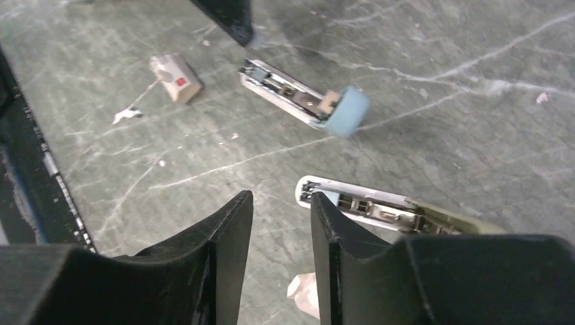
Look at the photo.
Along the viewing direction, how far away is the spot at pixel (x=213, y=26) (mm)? around 322 mm
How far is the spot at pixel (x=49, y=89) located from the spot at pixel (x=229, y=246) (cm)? around 44.3 cm
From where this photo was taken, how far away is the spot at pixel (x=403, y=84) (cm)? around 26.0 cm
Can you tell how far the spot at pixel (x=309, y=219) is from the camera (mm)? around 276 mm
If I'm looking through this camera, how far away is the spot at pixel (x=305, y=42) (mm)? around 289 mm
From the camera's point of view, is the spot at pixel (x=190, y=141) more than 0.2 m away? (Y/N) Y
